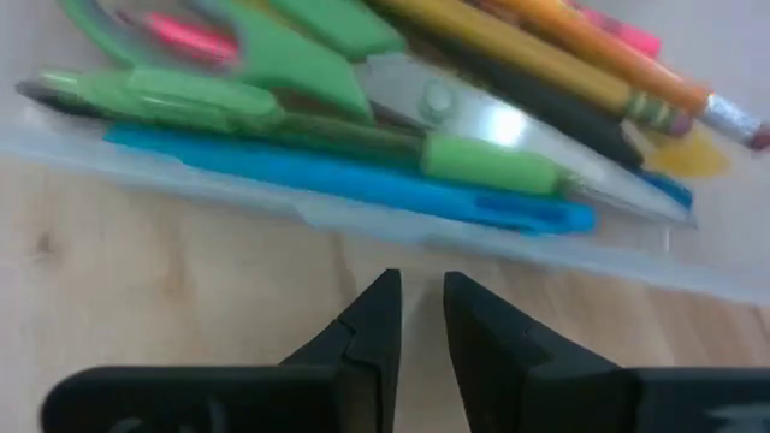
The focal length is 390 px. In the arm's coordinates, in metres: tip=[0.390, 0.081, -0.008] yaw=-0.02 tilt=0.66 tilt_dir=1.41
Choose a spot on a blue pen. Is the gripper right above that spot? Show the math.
Blue pen: pixel (360, 181)
Spot straight below the gripper: (421, 286)
Gap right in the picture ≈ -0.018 m
Gap up in the picture ≈ 0.023 m
Picture right, in the arm's axes = (cos(yaw), sin(yaw)) = (cos(-0.02), sin(-0.02)) = (1.000, -0.020)
Picture up, in the arm's axes = (-sin(yaw), cos(yaw)) = (0.020, 1.000)
Move = gap right × picture right + gap up × picture up = -0.018 × (1.000, -0.020) + 0.023 × (0.020, 1.000) = (-0.018, 0.023) m
Target = tip + move = (0.390, 0.081) + (-0.018, 0.023) = (0.372, 0.104) m
Length of the move = √((-0.018)² + 0.023²) = 0.029 m
Lined up (within 0.02 m)? 0.029 ≥ 0.02, so no
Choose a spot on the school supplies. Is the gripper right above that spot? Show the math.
School supplies: pixel (397, 132)
Spot straight below the gripper: (421, 286)
Gap right in the picture ≈ -0.010 m
Gap up in the picture ≈ 0.035 m
Picture right, in the arm's axes = (cos(yaw), sin(yaw)) = (cos(-0.02), sin(-0.02)) = (1.000, -0.020)
Picture up, in the arm's axes = (-sin(yaw), cos(yaw)) = (0.020, 1.000)
Move = gap right × picture right + gap up × picture up = -0.010 × (1.000, -0.020) + 0.035 × (0.020, 1.000) = (-0.009, 0.035) m
Target = tip + move = (0.390, 0.081) + (-0.009, 0.035) = (0.381, 0.116) m
Length of the move = √((-0.009)² + 0.035²) = 0.036 m
Lined up (within 0.02 m)? 0.036 ≥ 0.02, so no
